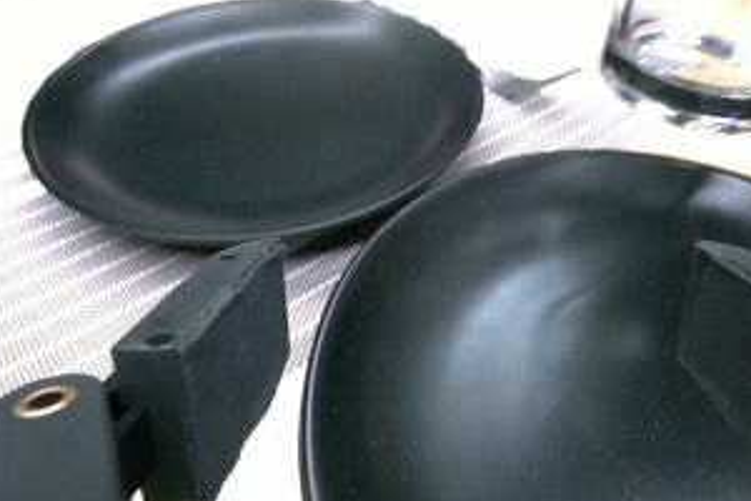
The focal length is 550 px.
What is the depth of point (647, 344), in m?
0.187
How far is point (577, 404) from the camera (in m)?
0.173
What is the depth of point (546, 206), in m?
0.215
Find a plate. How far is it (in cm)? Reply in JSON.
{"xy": [259, 116], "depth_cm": 28.1}
